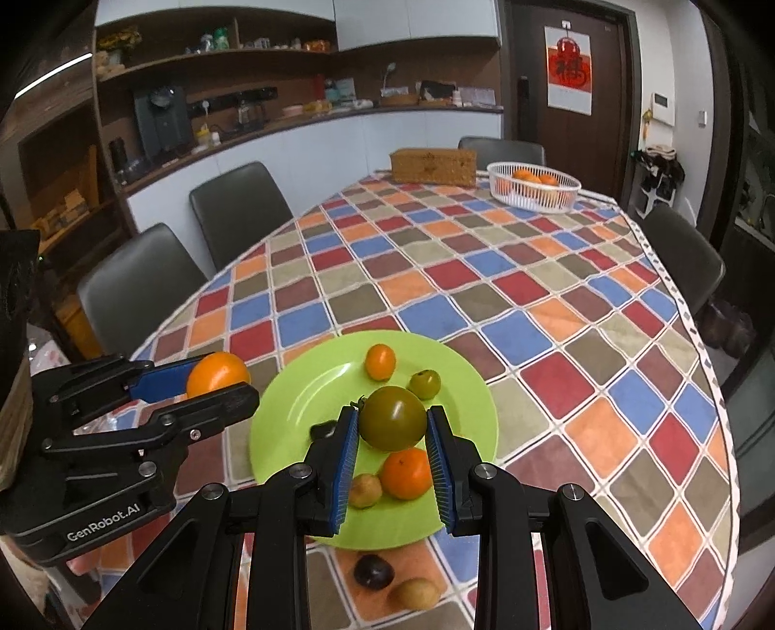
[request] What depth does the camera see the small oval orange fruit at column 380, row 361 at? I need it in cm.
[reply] It's about 28.3 centimetres away.
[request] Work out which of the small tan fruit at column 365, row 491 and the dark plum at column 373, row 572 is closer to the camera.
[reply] The dark plum, by the look of it.
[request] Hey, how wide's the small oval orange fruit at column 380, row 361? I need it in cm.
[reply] My estimate is 3.0 centimetres.
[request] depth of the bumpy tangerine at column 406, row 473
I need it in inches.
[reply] 7.7 inches.
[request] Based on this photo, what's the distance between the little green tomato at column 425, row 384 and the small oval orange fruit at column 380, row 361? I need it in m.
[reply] About 0.049 metres.
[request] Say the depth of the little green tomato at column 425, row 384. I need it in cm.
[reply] It's 26.3 centimetres away.
